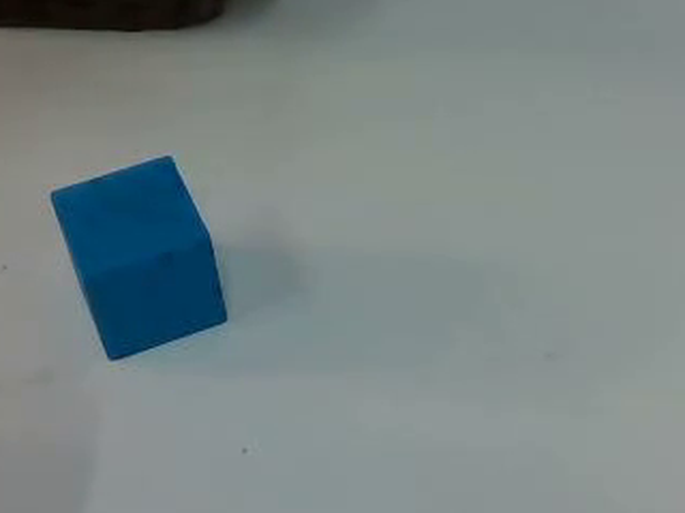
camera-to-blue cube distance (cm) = 47.1
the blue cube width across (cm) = 5.0
